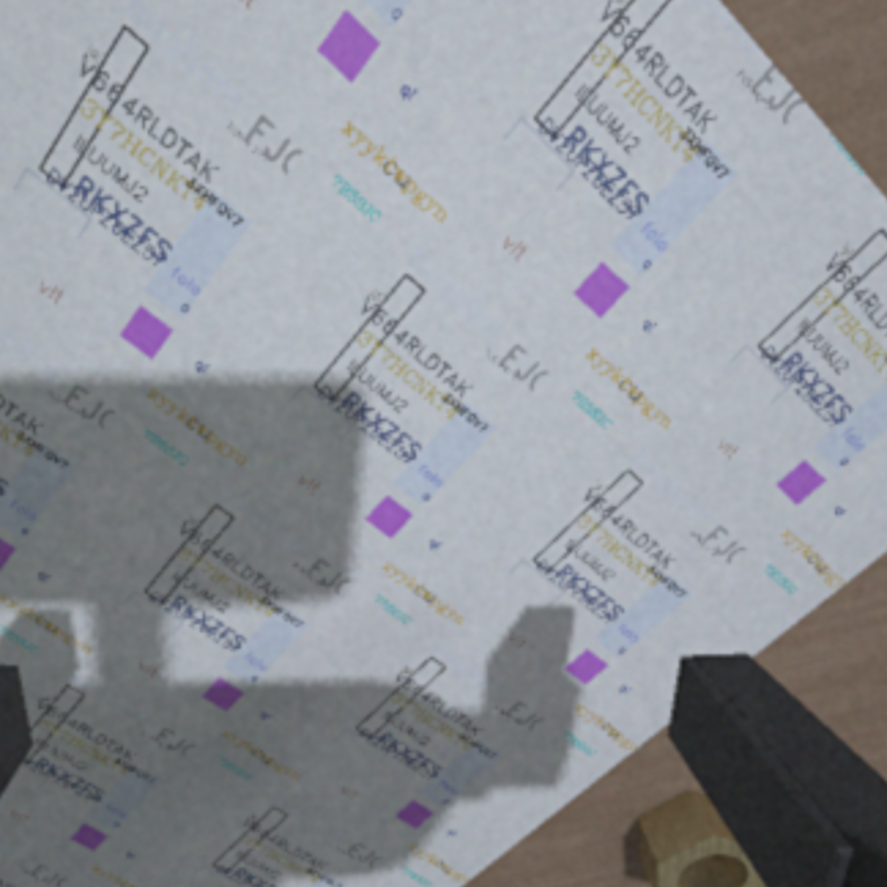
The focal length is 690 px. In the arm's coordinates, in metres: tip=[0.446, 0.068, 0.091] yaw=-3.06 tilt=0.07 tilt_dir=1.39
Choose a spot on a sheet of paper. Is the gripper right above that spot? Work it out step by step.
Sheet of paper: pixel (258, 447)
Where the gripper would land: (355, 548)
Offset right in the image ~ -0.019 m
Offset up in the image ~ 0.023 m
Image right, in the arm's axes = (cos(yaw), sin(yaw)) = (cos(-3.06), sin(-3.06)) = (-0.997, -0.082)
Image up, in the arm's axes = (-sin(yaw), cos(yaw)) = (0.082, -0.997)
Move = offset right * image right + offset up * image up = -0.019 * (-0.997, -0.082) + 0.023 * (0.082, -0.997) = (0.021, -0.021) m
Goal = tip + move = (0.446, 0.068) + (0.021, -0.021) = (0.467, 0.047) m
Distance to move = sqrt(0.021**2 + (-0.021)**2) = 0.030 m
Lined up (within 0.02 m)? 0.030 >= 0.02, so no
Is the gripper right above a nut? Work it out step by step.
Nut: pixel (683, 841)
Where the gripper would land: (355, 548)
Offset right in the image ~ 0.078 m
Offset up in the image ~ -0.073 m
Image right, in the arm's axes = (cos(yaw), sin(yaw)) = (cos(-3.06), sin(-3.06)) = (-0.997, -0.082)
Image up, in the arm's axes = (-sin(yaw), cos(yaw)) = (0.082, -0.997)
Move = offset right * image right + offset up * image up = 0.078 * (-0.997, -0.082) + (-0.073) * (0.082, -0.997) = (-0.084, 0.066) m
Goal = tip + move = (0.446, 0.068) + (-0.084, 0.066) = (0.362, 0.134) m
Distance to move = sqrt((-0.084)**2 + 0.066**2) = 0.107 m
Lined up (within 0.02 m)? 0.107 >= 0.02, so no
